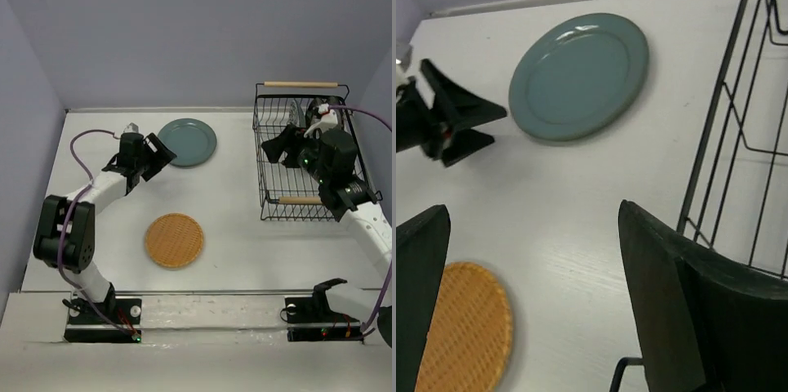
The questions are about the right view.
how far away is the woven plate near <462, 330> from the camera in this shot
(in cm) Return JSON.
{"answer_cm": 47}

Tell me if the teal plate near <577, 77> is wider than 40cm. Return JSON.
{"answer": false}

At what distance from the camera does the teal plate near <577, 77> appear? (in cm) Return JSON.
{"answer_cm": 57}

